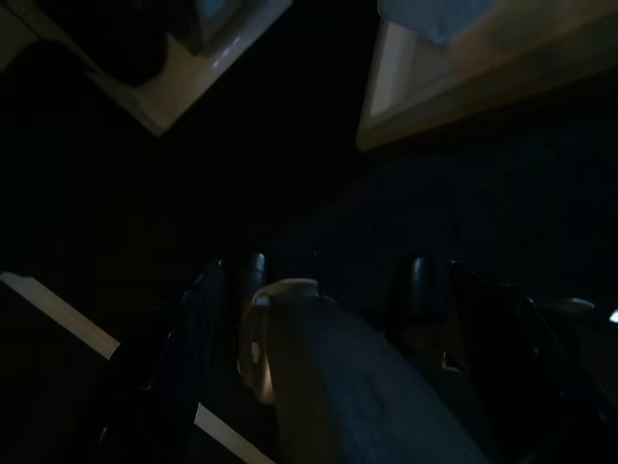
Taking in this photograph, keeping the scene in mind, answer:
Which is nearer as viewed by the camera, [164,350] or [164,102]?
[164,350]

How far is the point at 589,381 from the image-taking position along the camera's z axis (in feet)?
0.223

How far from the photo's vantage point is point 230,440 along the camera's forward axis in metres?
0.665

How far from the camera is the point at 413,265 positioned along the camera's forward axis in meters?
0.703

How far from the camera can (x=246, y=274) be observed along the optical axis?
0.647 metres

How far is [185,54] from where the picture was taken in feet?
1.959

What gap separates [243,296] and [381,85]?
0.408 m

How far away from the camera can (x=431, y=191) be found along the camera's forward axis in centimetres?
69.8

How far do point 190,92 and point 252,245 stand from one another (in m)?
0.263

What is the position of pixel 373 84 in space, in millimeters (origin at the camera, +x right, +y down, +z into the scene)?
(99, -238, 638)

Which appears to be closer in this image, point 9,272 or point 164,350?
point 164,350

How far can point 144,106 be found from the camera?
0.597 meters

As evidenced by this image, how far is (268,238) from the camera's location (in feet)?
2.228

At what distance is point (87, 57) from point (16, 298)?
1.207 ft

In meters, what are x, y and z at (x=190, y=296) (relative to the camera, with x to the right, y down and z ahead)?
(-0.027, 0.015, 0.088)

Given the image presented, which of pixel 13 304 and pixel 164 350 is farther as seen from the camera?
pixel 13 304

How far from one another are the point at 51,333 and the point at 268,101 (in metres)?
0.493

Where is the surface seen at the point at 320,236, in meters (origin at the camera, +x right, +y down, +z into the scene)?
(0.014, 0.009, 0.695)

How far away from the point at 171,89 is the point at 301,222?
29.6 cm

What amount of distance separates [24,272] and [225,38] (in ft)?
1.524

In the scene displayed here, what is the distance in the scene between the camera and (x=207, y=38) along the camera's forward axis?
586 mm
